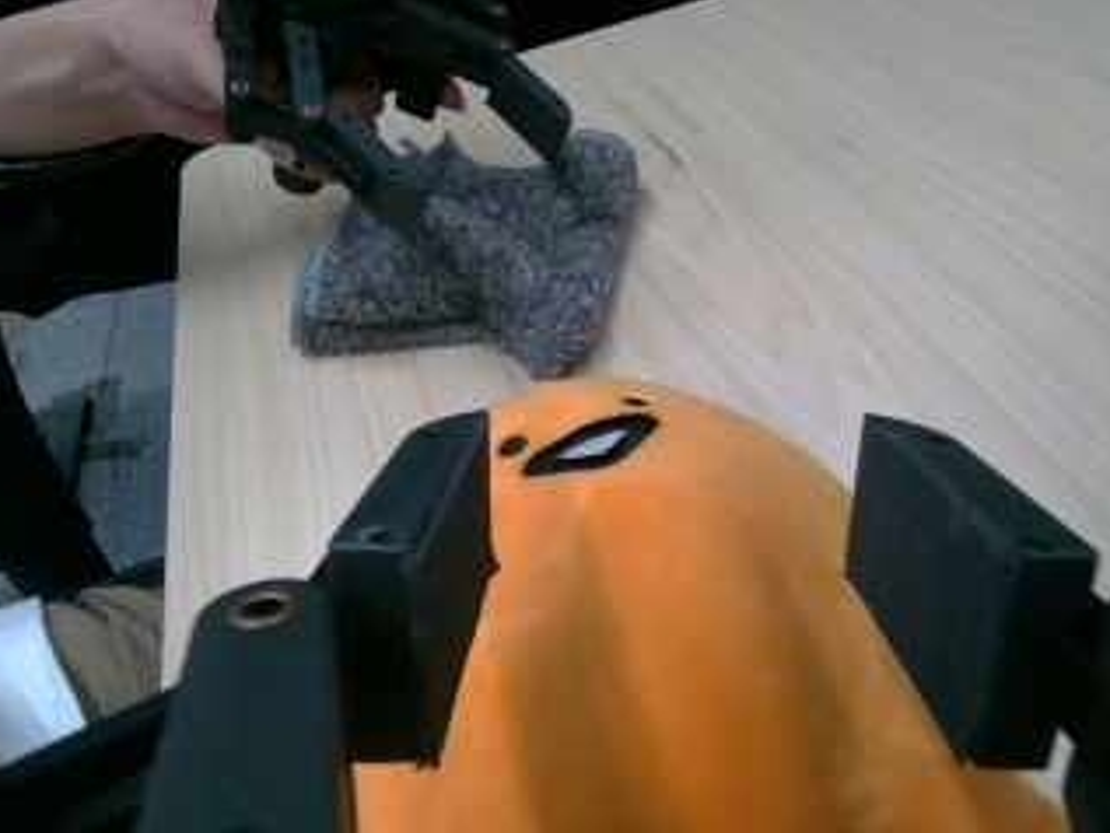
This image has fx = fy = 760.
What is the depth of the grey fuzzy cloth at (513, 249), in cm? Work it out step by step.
Physical size ≈ 12.6 cm
Opposite edges: (328, 231), (620, 260)
Size in the image = √((620 − 328)² + (260 − 231)²) = 293 px
Depth = focal length × physical size ÷ size in the image = 760 × 12.6 ÷ 293 = 32.7 cm
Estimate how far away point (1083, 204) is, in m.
0.330
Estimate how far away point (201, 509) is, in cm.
28.5
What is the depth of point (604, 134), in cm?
35.6
